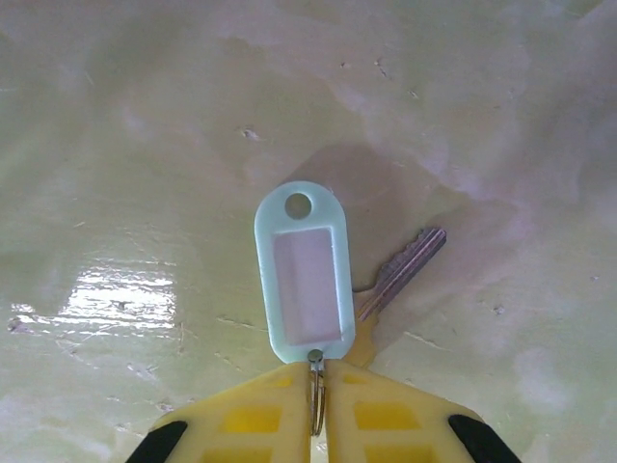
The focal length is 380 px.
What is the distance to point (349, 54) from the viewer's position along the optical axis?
85 millimetres

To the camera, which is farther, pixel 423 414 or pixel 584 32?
pixel 584 32

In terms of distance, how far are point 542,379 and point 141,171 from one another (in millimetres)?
126

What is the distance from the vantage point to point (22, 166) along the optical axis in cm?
8.3

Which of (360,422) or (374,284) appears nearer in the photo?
(360,422)

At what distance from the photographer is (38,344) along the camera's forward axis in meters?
0.093

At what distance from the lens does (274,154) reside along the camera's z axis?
0.290 feet

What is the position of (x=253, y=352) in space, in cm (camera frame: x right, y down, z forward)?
(-1.5, 3.2, 10.0)

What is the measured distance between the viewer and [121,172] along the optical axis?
0.086m

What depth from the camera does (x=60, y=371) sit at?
0.312 feet

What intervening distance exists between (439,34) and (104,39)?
2.92 inches

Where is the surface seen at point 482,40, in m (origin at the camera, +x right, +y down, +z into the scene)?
(0.040, -0.045, 0.088)

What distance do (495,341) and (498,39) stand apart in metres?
0.080

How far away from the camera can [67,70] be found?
0.080m

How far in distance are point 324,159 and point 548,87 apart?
58 millimetres

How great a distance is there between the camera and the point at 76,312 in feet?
0.302

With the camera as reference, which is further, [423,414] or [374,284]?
[374,284]

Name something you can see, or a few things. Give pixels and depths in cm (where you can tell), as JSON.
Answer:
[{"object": "pale green tag", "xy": [302, 280], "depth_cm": 9.4}, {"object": "small ring", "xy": [316, 394]}, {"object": "key", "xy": [405, 268], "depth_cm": 9.8}]
